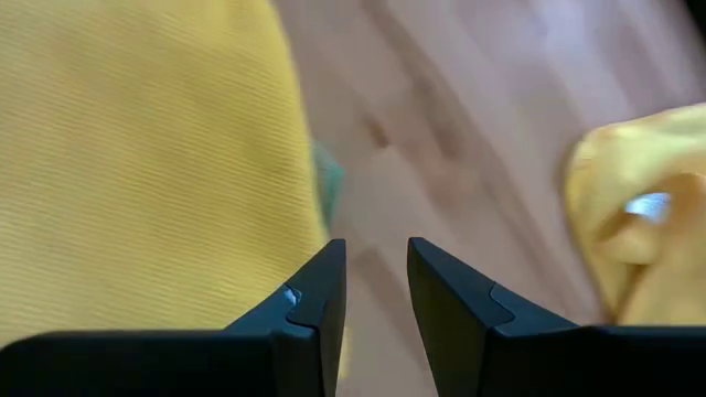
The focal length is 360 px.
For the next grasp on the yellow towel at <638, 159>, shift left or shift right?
Pretty sure it's right.

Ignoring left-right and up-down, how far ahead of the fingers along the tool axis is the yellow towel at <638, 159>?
14.3 cm or so.

